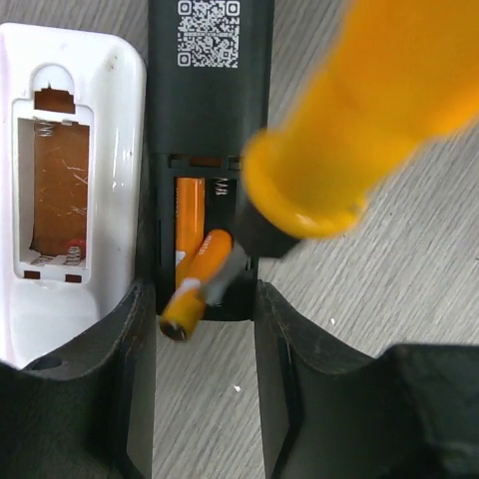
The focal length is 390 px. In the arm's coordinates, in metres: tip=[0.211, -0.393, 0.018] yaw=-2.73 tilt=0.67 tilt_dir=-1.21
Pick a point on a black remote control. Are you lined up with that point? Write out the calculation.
Black remote control: pixel (211, 90)
Where the gripper would land if lowered vertically: (207, 289)
Gap right in the image ≈ 0.001 m
Gap up in the image ≈ 0.069 m
Image right, in the arm's axes = (cos(yaw), sin(yaw)) = (cos(-2.73), sin(-2.73)) = (-0.916, -0.400)
Image up, in the arm's axes = (-sin(yaw), cos(yaw)) = (0.400, -0.916)
Move = gap right · image right + gap up · image up = 0.001 · (-0.916, -0.400) + 0.069 · (0.400, -0.916) = (0.027, -0.064) m
Goal = tip + move = (0.211, -0.393) + (0.027, -0.064) = (0.238, -0.457) m
Distance to move = √(0.027² + (-0.064)²) = 0.069 m
Lined up (within 0.02 m)? 0.069 ≥ 0.02, so no
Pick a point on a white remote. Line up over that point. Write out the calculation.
White remote: pixel (61, 200)
Where the gripper would land if lowered vertically: (207, 289)
Gap right in the image ≈ -0.049 m
Gap up in the image ≈ 0.035 m
Image right, in the arm's axes = (cos(yaw), sin(yaw)) = (cos(-2.73), sin(-2.73)) = (-0.916, -0.400)
Image up, in the arm's axes = (-sin(yaw), cos(yaw)) = (0.400, -0.916)
Move = gap right · image right + gap up · image up = -0.049 · (-0.916, -0.400) + 0.035 · (0.400, -0.916) = (0.059, -0.012) m
Goal = tip + move = (0.211, -0.393) + (0.059, -0.012) = (0.270, -0.405) m
Distance to move = √(0.059² + (-0.012)²) = 0.060 m
Lined up already (within 0.02 m)? 0.060 ≥ 0.02, so no
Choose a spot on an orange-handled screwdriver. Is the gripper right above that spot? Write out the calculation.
Orange-handled screwdriver: pixel (375, 110)
Where the gripper would land if lowered vertically: (207, 289)
Gap right in the image ≈ 0.015 m
Gap up in the image ≈ 0.054 m
Image right, in the arm's axes = (cos(yaw), sin(yaw)) = (cos(-2.73), sin(-2.73)) = (-0.916, -0.400)
Image up, in the arm's axes = (-sin(yaw), cos(yaw)) = (0.400, -0.916)
Move = gap right · image right + gap up · image up = 0.015 · (-0.916, -0.400) + 0.054 · (0.400, -0.916) = (0.008, -0.055) m
Goal = tip + move = (0.211, -0.393) + (0.008, -0.055) = (0.219, -0.448) m
Distance to move = √(0.008² + (-0.055)²) = 0.056 m
Lined up (within 0.02 m)? 0.056 ≥ 0.02, so no
